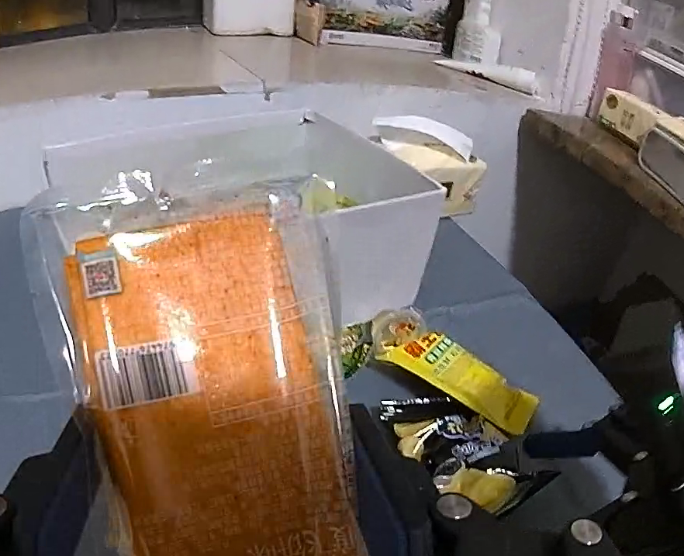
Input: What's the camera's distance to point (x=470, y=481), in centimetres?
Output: 25.6 centimetres
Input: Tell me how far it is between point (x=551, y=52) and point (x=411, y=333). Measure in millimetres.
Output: 666 millimetres
